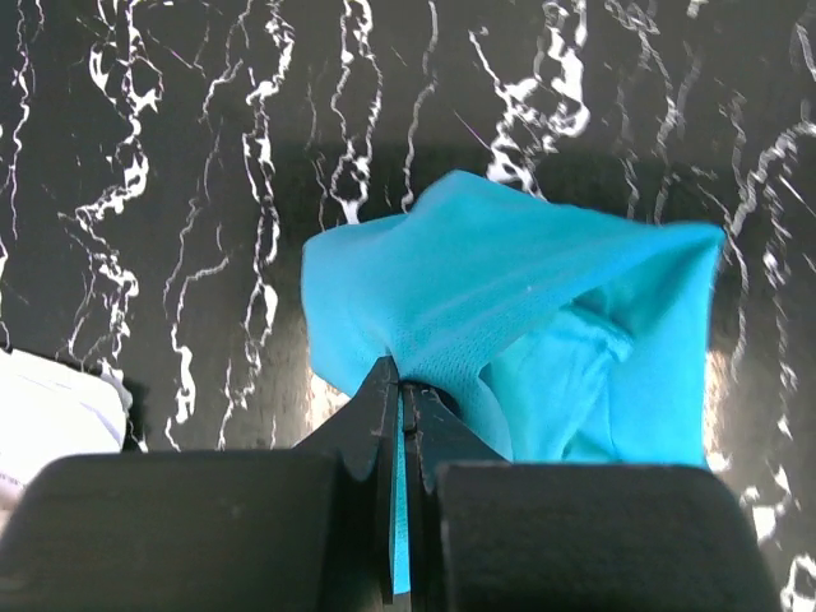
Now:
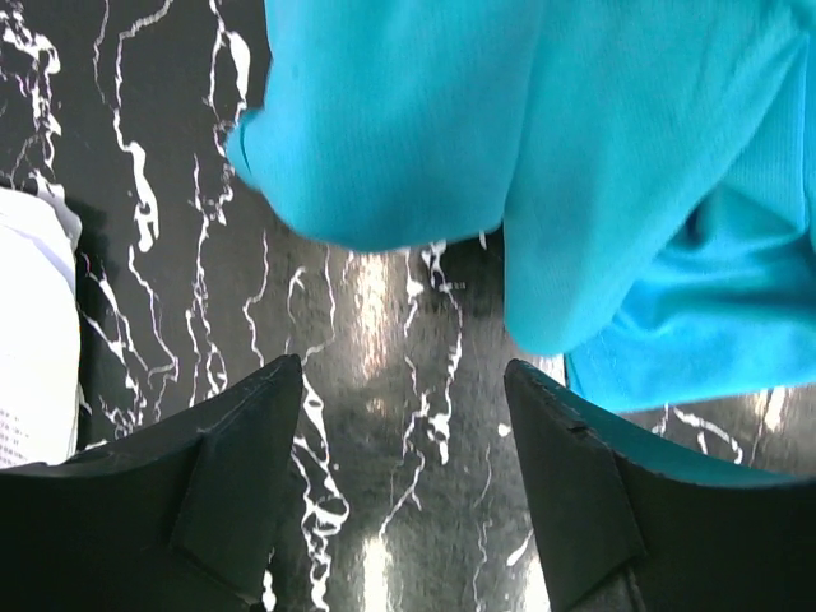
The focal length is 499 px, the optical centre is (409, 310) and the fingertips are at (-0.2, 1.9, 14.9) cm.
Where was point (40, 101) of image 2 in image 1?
[117, 312]
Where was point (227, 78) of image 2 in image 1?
[260, 312]
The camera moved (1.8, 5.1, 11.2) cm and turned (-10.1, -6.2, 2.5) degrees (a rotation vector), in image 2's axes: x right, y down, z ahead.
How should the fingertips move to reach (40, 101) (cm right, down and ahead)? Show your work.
In image 1: (117, 312)
Lens distortion: small
With the camera's turn undone = (117, 312) rotated by (10.1, 6.2, -2.5) degrees = (181, 237)
Parallax in x = 181 - 40 = 141 px
Pixels from centre = 181 - 409 = -228 px
Depth = (focal length · move right - pixels from centre · move ahead) / parallax = (499 · 1.8 - (-228) · 11.2) / 141 = (898.2 - (-2553.6)) / 141 = 3451.8 / 141 = 24.5 cm
Right of the camera ≈ -18.4 cm
Down from the camera ≈ -10.4 cm
Offset = (right, down, depth) - fingertips = (-18.4, -10.4, 24.5) - (-0.2, 1.9, 14.9) = (-18.2, -12.3, 9.6) cm
Between the fingers? no
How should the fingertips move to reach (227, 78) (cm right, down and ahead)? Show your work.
In image 1: (260, 312)
Lens distortion: small
With the camera's turn undone = (260, 312) rotated by (10.1, 6.2, -2.5) degrees = (314, 230)
Parallax in y = 230 - 78 = 152 px
Pixels from centre = 230 - 310 = -80 px
Depth = (focal length · move down - pixels from centre · move ahead) / parallax = (499 · 5.1 - (-80) · 11.2) / 152 = (2544.9 - (-896)) / 152 = 3440.9 / 152 = 22.6 cm
Right of the camera ≈ -8.4 cm
Down from the camera ≈ -10.6 cm
Offset = (right, down, depth) - fingertips = (-8.4, -10.6, 22.6) - (-0.2, 1.9, 14.9) = (-8.2, -12.5, 7.7) cm
Between the fingers? no
